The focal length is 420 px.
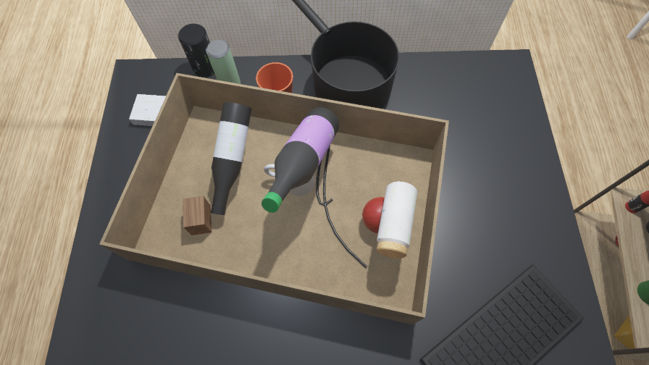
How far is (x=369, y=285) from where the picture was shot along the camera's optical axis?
85.5 centimetres

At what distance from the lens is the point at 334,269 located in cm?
87.0

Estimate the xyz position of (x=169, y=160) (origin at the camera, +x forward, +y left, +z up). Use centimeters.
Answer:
(96.9, 35.6, 5.1)

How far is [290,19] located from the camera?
1258 mm

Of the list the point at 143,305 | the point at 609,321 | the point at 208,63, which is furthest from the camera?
the point at 609,321

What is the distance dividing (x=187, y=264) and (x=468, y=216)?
0.584m

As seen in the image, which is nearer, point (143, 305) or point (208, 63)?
point (143, 305)

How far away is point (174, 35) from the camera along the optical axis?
4.305 feet

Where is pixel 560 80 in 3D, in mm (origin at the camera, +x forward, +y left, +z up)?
(1862, -1042, 448)

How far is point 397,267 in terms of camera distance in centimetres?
86.9

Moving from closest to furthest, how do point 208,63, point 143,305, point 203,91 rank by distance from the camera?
point 143,305, point 203,91, point 208,63

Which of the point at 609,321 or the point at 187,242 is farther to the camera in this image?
the point at 609,321

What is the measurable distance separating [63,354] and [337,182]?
64.0cm

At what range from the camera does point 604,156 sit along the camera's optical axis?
1707 mm

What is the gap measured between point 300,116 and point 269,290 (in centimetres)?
39.6

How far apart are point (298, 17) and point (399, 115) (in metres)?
0.557

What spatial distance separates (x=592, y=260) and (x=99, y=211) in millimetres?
1593

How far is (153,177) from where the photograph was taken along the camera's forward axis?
913 mm

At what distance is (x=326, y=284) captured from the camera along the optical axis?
857 millimetres

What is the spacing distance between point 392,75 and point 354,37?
0.178m

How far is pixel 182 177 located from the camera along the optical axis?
3.154 feet

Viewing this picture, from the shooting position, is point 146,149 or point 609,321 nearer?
point 146,149

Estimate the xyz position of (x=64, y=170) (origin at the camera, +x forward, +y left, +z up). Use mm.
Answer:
(1723, 1058, 49)
